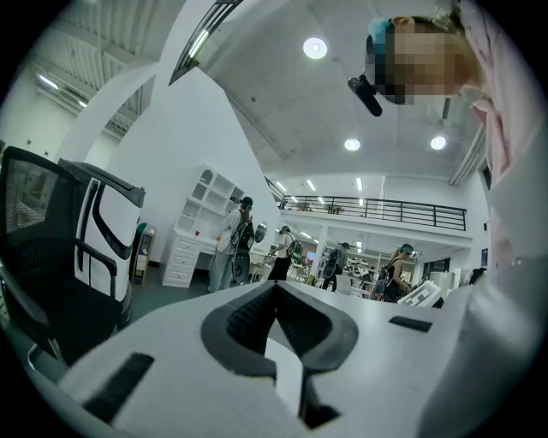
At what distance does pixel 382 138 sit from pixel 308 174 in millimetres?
3602

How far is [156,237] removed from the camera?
1.564m

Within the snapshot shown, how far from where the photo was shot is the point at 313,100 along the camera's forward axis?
366.1cm

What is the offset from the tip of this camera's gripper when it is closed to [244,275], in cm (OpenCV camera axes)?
(-44.8, 82.0, 173.0)

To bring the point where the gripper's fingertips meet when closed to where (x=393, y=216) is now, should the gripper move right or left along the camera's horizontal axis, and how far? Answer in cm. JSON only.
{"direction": "right", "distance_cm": 428.8}

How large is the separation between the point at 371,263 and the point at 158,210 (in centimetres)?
614.1

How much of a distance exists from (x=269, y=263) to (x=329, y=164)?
16.399ft

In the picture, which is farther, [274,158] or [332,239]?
[274,158]

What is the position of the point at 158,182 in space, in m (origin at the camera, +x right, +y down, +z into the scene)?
(-1.702, -0.524, 1.508)

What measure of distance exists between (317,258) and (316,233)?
1465 mm

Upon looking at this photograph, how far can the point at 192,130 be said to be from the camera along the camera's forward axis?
1728mm

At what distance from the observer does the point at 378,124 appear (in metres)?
3.363

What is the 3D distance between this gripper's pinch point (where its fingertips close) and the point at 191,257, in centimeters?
191.2

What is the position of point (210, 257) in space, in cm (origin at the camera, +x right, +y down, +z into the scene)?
(-125.8, 80.1, 235.7)

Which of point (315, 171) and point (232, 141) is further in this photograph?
point (315, 171)

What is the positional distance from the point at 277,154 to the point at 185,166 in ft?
18.580

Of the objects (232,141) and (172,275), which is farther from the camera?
(232,141)

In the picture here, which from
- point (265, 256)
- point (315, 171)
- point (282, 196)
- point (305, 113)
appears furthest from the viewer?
point (282, 196)

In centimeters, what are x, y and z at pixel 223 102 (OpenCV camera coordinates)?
(-103.0, -237.3, 200.9)

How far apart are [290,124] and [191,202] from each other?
5.425 meters

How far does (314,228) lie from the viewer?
534.4 centimetres

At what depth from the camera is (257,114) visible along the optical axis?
4.899 metres

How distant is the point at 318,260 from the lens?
14.360 ft

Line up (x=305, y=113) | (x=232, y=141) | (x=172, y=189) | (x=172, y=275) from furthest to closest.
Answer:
1. (x=305, y=113)
2. (x=232, y=141)
3. (x=172, y=189)
4. (x=172, y=275)

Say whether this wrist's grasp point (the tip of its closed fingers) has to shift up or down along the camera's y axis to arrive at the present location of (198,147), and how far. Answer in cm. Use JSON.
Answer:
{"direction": "up", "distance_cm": 126.3}

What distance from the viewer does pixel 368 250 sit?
4816 mm

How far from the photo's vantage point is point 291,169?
6.448 meters
